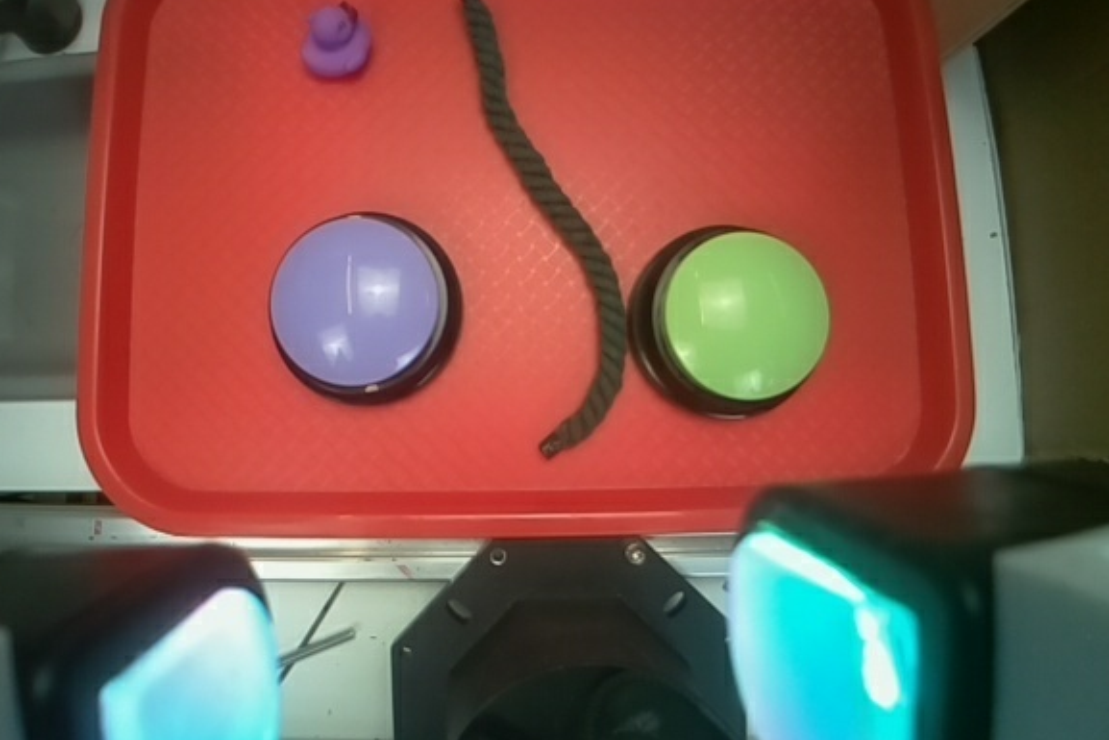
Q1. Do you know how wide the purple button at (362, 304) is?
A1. Approximately 0.081 m

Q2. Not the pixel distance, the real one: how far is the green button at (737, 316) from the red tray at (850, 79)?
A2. Approximately 0.151 m

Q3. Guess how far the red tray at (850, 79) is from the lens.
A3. Approximately 0.317 m

